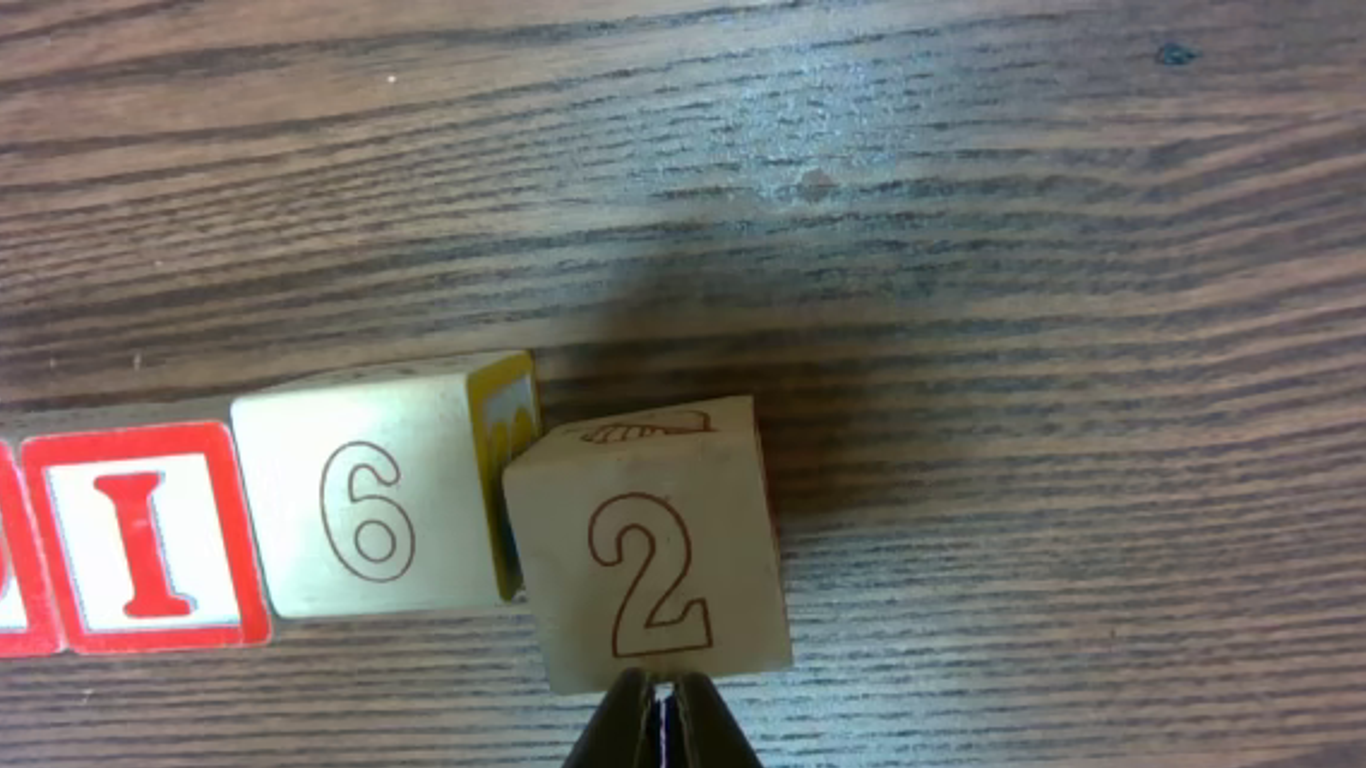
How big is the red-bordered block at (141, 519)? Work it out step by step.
True size: about 2.9 cm
Edges: (123, 430), (168, 648)
Size in the image = sqrt((168 - 123)^2 + (648 - 430)^2) = 223 px
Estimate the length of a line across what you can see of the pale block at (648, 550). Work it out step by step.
True size: about 2.9 cm
Edges: (525, 571), (773, 529)
Size in the image = sqrt((773 - 525)^2 + (571 - 529)^2) = 252 px
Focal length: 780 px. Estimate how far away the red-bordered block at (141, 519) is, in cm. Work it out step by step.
Depth = focal length * true size / size in the image = 780 * 2.9 / 223 = 10.1 cm
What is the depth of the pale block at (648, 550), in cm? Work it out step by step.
Depth = focal length * true size / size in the image = 780 * 2.9 / 252 = 9.0 cm
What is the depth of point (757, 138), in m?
0.110
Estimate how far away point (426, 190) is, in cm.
11.6
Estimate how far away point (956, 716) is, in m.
0.123
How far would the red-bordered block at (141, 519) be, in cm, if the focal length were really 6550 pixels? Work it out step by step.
Depth = focal length * true size / size in the image = 6550 * 2.9 / 223 = 85.2 cm
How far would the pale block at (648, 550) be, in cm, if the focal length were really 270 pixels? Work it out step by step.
Depth = focal length * true size / size in the image = 270 * 2.9 / 252 = 3.1 cm
